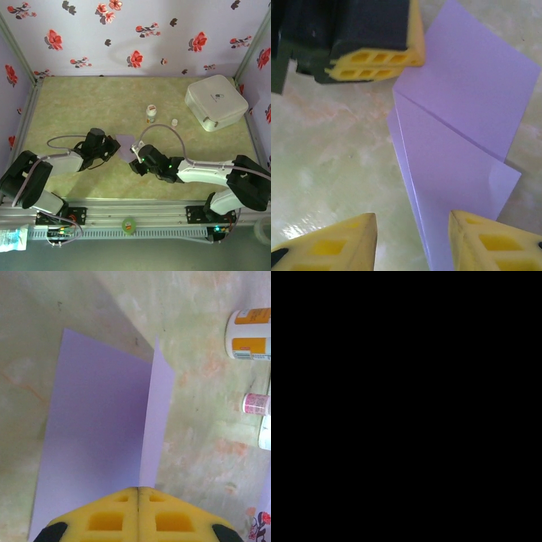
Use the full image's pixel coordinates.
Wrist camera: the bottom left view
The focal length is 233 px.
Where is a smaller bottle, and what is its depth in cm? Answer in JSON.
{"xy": [264, 404], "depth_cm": 31.0}
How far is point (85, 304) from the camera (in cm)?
10.9
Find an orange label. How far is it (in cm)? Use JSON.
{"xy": [249, 345], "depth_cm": 22.7}
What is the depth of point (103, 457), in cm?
13.8
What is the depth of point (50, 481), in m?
0.113
